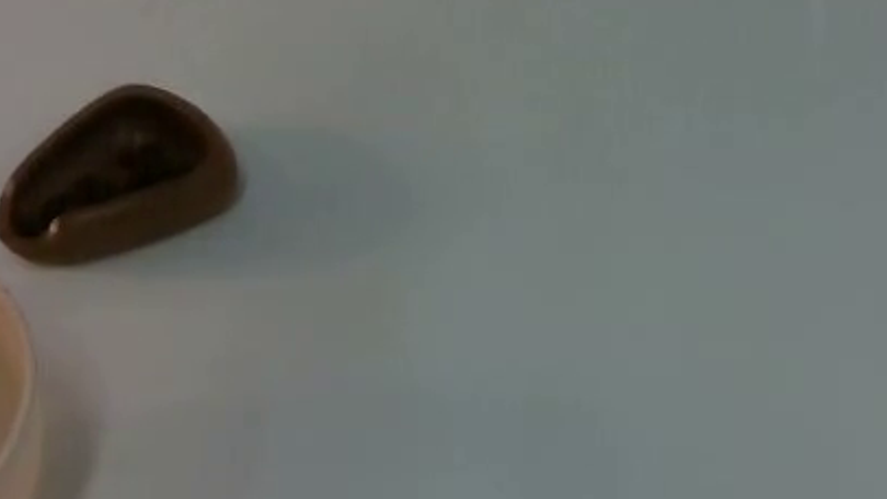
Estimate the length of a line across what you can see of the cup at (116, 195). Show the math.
Real size ≈ 6.1 cm
Endpoints: (82, 109), (137, 247)
Apparent size = √((137 − 82)² + (247 − 109)²) = 149 px
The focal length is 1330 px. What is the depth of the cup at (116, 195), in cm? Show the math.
Distance = focal length × real size ÷ apparent size = 1330 × 6.1 ÷ 149 = 54.4 cm
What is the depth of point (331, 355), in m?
0.50
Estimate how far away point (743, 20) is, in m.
0.63
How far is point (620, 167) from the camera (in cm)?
56.6
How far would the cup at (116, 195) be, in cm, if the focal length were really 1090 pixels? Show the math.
Distance = focal length × real size ÷ apparent size = 1090 × 6.1 ÷ 149 = 44.6 cm
